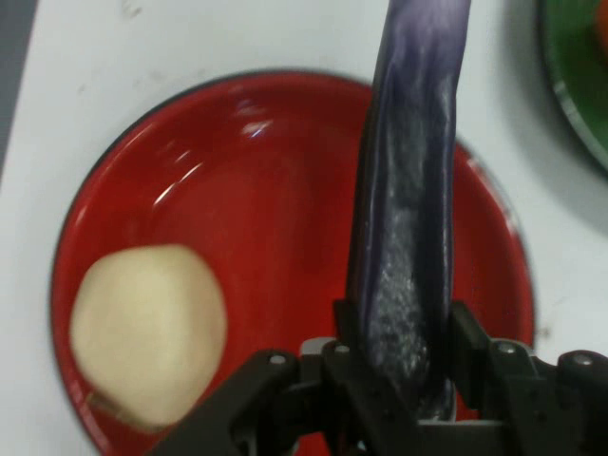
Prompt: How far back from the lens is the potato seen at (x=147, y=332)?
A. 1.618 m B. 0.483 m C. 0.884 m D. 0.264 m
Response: D. 0.264 m

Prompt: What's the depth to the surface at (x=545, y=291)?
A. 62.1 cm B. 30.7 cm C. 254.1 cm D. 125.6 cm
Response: B. 30.7 cm

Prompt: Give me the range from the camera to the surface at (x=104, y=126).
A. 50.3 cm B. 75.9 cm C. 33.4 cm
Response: C. 33.4 cm

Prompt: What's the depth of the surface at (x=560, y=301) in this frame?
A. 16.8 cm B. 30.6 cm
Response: B. 30.6 cm

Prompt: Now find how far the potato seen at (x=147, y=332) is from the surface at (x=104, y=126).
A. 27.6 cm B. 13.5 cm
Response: B. 13.5 cm

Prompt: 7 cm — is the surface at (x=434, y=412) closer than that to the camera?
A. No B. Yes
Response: A. No

